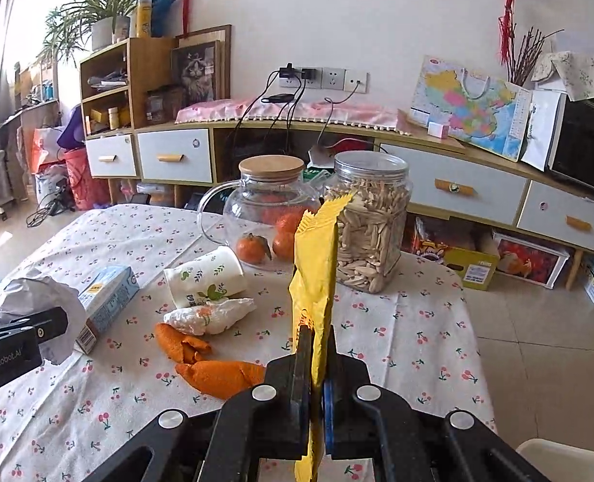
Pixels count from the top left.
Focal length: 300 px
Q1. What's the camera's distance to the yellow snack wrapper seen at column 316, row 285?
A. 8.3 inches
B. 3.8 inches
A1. B

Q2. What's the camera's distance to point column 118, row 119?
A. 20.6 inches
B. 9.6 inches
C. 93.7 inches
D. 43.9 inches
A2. D

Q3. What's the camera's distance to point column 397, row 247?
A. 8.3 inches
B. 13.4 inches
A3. B

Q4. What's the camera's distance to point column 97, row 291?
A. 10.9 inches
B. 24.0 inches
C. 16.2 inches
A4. A

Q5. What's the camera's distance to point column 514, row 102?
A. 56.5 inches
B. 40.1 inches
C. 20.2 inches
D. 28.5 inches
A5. D

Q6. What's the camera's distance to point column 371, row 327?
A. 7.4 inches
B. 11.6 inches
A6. B

